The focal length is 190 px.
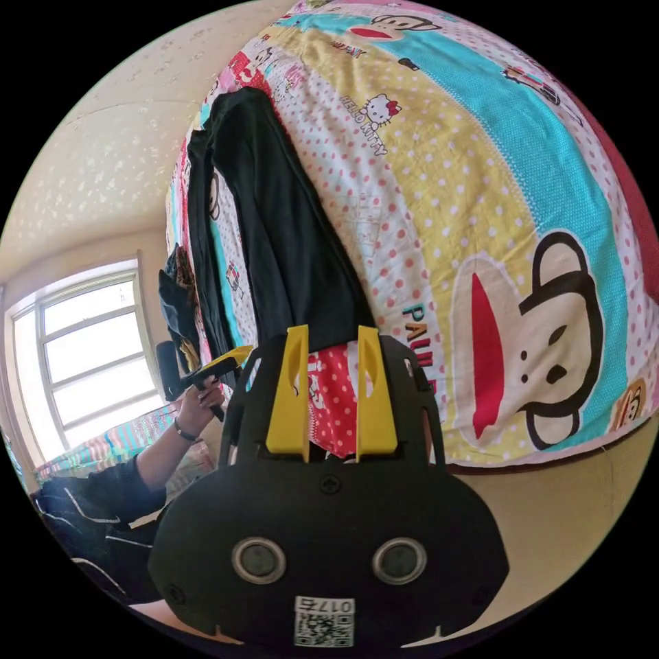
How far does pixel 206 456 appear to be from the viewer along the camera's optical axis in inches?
40.75

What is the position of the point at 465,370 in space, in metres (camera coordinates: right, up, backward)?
(0.109, -0.027, -0.130)

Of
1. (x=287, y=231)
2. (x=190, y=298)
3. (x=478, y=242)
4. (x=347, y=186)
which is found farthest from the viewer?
(x=190, y=298)

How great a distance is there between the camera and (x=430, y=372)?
5.90 inches

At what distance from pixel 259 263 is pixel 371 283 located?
0.184 meters

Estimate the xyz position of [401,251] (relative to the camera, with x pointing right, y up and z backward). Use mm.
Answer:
(61, 72, -147)

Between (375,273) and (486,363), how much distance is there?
122mm

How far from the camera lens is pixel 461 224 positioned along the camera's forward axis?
110mm

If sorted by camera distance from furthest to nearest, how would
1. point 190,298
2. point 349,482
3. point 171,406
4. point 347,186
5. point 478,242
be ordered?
point 171,406 > point 190,298 > point 347,186 > point 478,242 > point 349,482

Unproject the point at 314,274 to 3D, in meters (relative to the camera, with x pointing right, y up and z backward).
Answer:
(-0.016, 0.065, -0.194)

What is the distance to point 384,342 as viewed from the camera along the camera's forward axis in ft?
0.336

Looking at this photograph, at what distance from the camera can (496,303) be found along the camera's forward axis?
0.108 meters

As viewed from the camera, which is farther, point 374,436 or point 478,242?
point 478,242

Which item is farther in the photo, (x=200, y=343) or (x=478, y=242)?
(x=200, y=343)

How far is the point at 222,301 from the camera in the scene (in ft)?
1.371

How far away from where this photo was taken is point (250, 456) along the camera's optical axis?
0.055 meters

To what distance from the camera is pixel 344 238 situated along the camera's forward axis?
0.585ft

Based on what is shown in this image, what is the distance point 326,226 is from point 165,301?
665 millimetres

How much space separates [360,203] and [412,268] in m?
0.082

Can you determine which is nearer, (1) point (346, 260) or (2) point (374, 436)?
(2) point (374, 436)

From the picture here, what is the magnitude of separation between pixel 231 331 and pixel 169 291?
380 mm

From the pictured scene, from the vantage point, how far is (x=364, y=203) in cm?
15.5

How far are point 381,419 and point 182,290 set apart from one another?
0.748m
